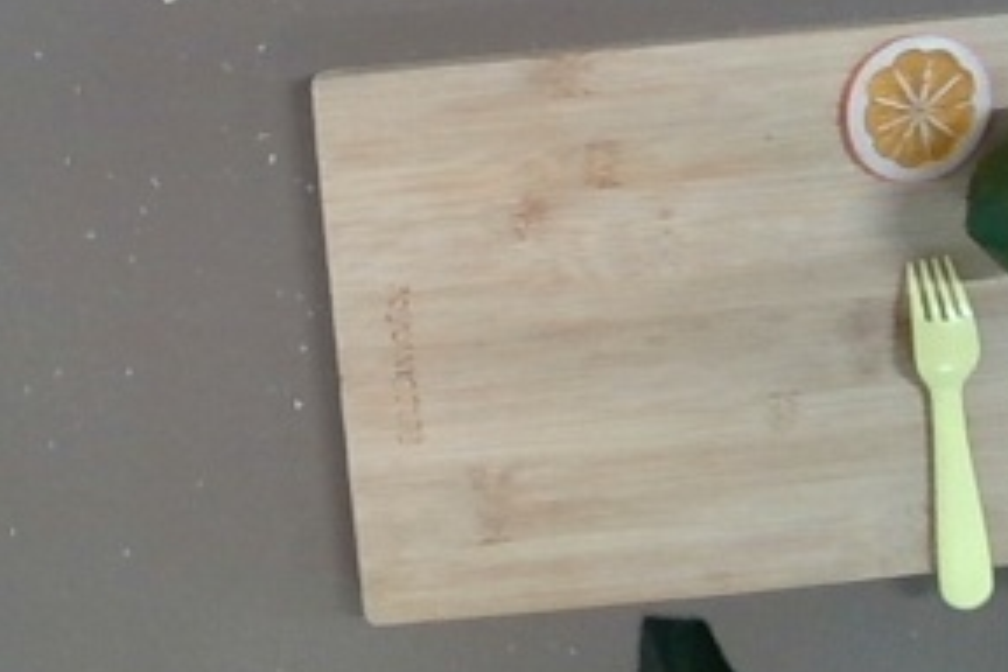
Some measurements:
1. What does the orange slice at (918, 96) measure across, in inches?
2.2 inches.
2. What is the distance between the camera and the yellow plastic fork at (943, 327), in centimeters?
53.6 centimeters.
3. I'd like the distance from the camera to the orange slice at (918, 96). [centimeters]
52.3 centimeters.
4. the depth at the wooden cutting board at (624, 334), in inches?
21.5 inches.
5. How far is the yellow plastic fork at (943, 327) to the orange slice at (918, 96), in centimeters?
9.4 centimeters.
